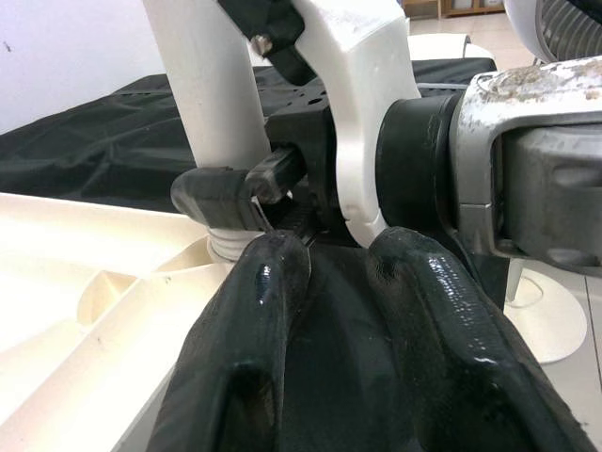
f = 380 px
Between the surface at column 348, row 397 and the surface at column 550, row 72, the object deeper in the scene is the surface at column 348, row 397.
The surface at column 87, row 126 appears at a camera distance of 48.4 cm.
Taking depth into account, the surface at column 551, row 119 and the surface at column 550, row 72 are 1.6 cm apart.
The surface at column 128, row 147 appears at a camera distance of 37.5 cm.
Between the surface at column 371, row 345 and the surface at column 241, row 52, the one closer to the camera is the surface at column 241, row 52.
